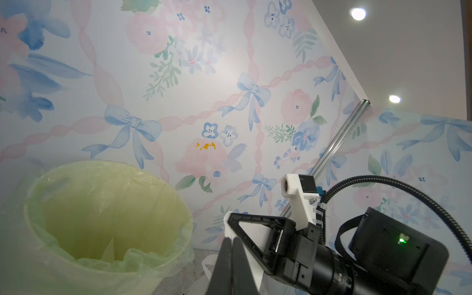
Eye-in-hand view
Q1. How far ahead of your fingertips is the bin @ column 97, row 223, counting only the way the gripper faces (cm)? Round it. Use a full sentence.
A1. For the fingertips to be even with the bin @ column 97, row 223, the arm must advance 21 cm.

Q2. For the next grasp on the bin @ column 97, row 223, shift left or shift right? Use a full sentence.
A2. To bring the tool in line with the bin @ column 97, row 223, nudge it left.

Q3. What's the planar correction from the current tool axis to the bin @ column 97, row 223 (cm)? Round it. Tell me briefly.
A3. Shift 31 cm left and 23 cm down.

